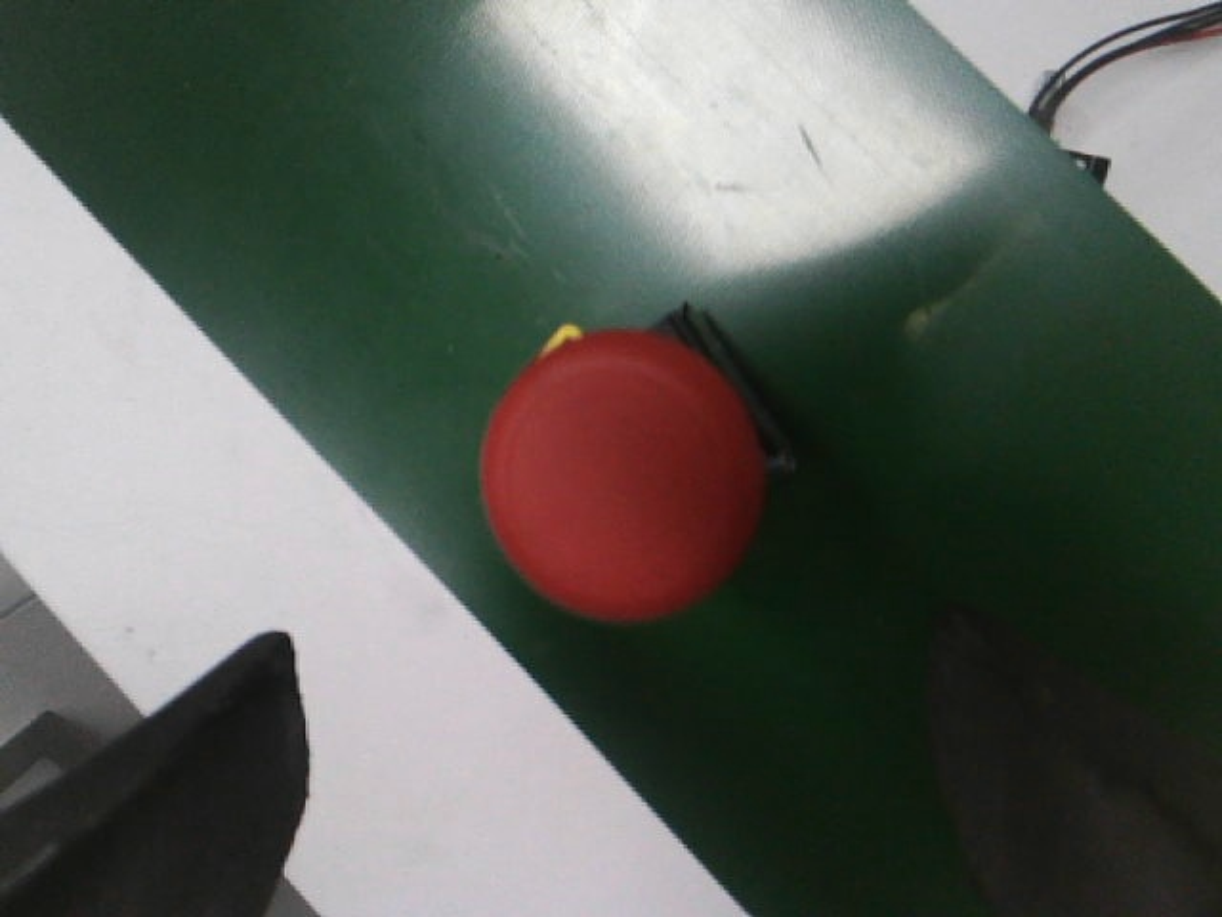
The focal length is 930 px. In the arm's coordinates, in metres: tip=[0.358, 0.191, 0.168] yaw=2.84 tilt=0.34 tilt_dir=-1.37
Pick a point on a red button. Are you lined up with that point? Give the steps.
Red button: at (621, 469)
Spot straight below the gripper: (679, 572)
Gap right in the picture: about 0.000 m
Gap up in the picture: about 0.027 m
Picture right, in the arm's axes = (cos(yaw), sin(yaw)) = (cos(2.84), sin(2.84)) = (-0.955, 0.297)
Picture up, in the arm's axes = (-sin(yaw), cos(yaw)) = (-0.297, -0.955)
Move = gap right * picture right + gap up * picture up = 0.000 * (-0.955, 0.297) + 0.027 * (-0.297, -0.955) = (-0.008, -0.026) m
Goal = tip + move = (0.358, 0.191) + (-0.008, -0.026) = (0.350, 0.165) m
Distance to move = sqrt((-0.008)^2 + (-0.026)^2) = 0.027 m
Lined up (within 0.02 m)? 0.027 >= 0.02, so no
